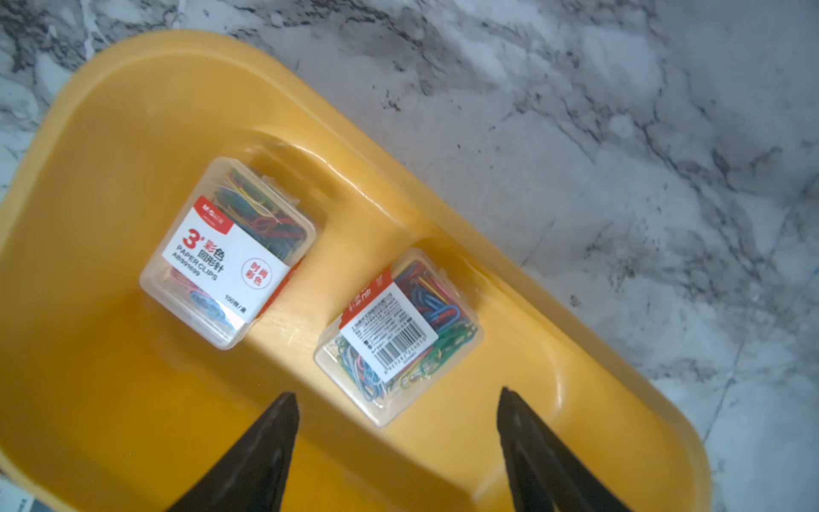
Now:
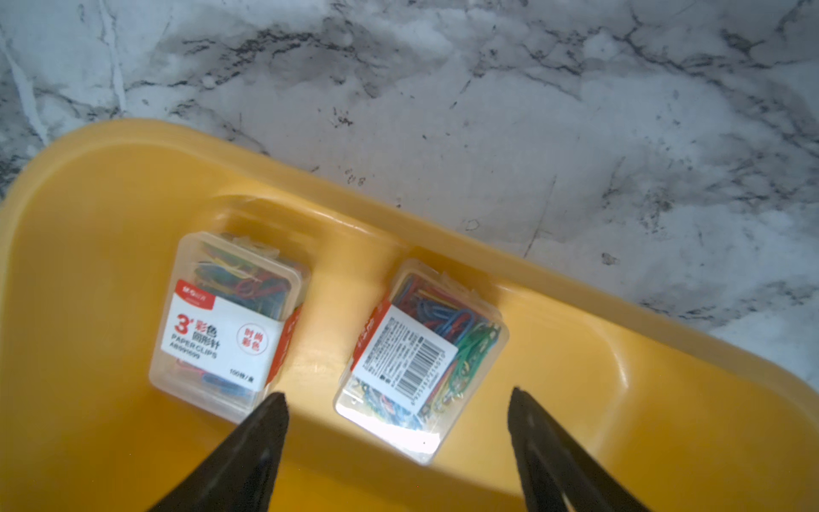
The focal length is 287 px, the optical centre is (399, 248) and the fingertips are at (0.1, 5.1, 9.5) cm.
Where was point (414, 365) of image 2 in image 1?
[396, 340]
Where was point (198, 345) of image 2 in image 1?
[202, 263]
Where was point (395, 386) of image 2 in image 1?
[375, 353]
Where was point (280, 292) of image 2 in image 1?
[295, 238]
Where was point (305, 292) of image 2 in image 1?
[312, 246]
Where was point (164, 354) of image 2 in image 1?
[162, 261]
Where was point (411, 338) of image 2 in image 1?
[401, 316]
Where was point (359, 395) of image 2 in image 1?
[334, 354]
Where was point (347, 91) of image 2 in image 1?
[404, 80]
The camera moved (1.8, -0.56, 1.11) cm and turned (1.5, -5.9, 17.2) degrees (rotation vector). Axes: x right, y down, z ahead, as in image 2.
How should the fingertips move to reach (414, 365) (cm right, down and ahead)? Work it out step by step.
Match in image 1: (396, 340)
Lens distortion: small
Without the rotation = (396, 340) rotated by (-1.5, 5.9, -17.2) degrees = (454, 341)
Parallax in x = 454 - 414 = 40 px
Pixels from centre = 454 - 399 = 55 px
Depth = (focal length * move right - pixels from centre * move ahead) / parallax = (287 * 1.8 - 55 * 1.11) / 40 = (516.6 - 61.05) / 40 = 455.55 / 40 = 11.4 cm
Right of the camera ≈ 0.6 cm
Down from the camera ≈ 4.4 cm
From the fingertips = (right, down, depth) - fingertips = (0.6, 4.4, 11.4) - (0.1, 5.1, 9.5) = (0.5, -0.7, 1.9) cm
Would closing now pinch that exact spot? no
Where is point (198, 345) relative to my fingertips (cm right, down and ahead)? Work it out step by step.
Match in image 1: (202, 263)
Lens distortion: small
Without the rotation = (202, 263) rotated by (-1.5, 5.9, -17.2) degrees = (255, 319)
Parallax in x = 255 - 198 = 57 px
Pixels from centre = 255 - 399 = -144 px
Depth = (focal length * move right - pixels from centre * move ahead) / parallax = (287 * 1.8 - (-144) * 1.11) / 57 = (516.6 - (-159.84)) / 57 = 676.44 / 57 = 11.9 cm
Right of the camera ≈ -8.3 cm
Down from the camera ≈ 3.8 cm
From the fingertips = (right, down, depth) - fingertips = (-8.3, 3.8, 11.9) - (0.1, 5.1, 9.5) = (-8.4, -1.3, 2.4) cm
Would closing now pinch that exact spot? no
